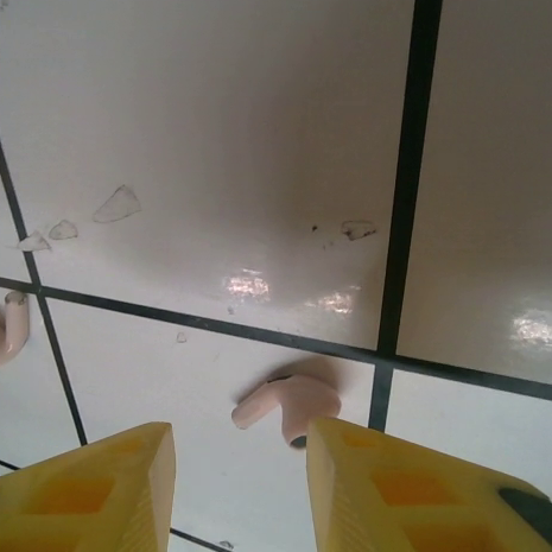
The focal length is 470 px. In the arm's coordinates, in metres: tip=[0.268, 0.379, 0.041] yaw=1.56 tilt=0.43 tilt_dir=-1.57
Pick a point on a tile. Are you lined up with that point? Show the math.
Tile: pixel (507, 296)
Going straight down, the gripper lands at: (283, 367)
Error right in the image ≈ 0.043 m
Error up in the image ≈ 0.028 m
Image right, in the arm's axes = (cos(yaw), sin(yaw)) = (cos(1.56), sin(1.56)) = (0.011, 1.000)
Image up, in the arm's axes = (-sin(yaw), cos(yaw)) = (-1.000, 0.011)
Move = error right × image right + error up × image up = 0.043 × (0.011, 1.000) + 0.028 × (-1.000, 0.011) = (-0.028, 0.043) m
Goal = tip + move = (0.268, 0.379) + (-0.028, 0.043) = (0.240, 0.422) m
Distance to move = √((-0.028)² + 0.043²) = 0.051 m
Lined up (within 0.02 m)? 0.051 ≥ 0.02, so no
